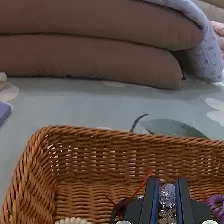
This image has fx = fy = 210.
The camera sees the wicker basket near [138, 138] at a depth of ten inches.
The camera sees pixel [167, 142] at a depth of ten inches.
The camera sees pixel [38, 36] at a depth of eighteen inches.
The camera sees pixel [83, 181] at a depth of ten inches.
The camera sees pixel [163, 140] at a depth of ten inches.
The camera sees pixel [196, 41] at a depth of twenty-one inches.
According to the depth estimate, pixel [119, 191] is nine inches from the camera.
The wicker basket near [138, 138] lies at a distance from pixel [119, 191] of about three inches.
